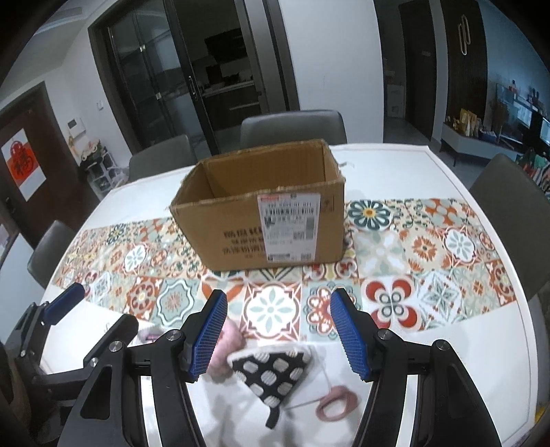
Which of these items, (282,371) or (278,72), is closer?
(282,371)

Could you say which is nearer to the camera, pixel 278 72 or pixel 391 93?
pixel 278 72

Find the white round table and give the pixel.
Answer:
(481,344)

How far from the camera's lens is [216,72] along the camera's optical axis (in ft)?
8.728

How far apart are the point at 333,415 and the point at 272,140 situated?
72.8 cm

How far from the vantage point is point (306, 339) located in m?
0.259

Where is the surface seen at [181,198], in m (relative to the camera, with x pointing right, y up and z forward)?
(-0.144, 0.058, 0.291)

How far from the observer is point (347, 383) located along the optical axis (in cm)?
20.6

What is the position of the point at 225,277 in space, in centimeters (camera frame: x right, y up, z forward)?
(-9.1, -7.1, 35.3)

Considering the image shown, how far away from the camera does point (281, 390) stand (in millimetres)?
195

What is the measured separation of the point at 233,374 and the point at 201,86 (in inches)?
155.09

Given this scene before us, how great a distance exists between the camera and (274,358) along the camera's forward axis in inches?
7.95

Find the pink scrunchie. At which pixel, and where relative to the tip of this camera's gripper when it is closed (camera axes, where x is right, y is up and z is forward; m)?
[225, 347], offset (-0.064, -0.097, 0.096)

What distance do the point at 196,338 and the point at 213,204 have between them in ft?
0.639

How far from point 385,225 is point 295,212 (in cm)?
21.3

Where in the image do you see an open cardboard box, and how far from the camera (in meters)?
(265, 213), 0.257 meters

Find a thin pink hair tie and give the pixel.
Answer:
(337, 402)

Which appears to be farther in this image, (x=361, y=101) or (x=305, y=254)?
(x=361, y=101)

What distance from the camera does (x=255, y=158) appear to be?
349 millimetres

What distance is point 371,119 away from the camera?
1194 mm

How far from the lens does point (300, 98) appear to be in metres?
1.161
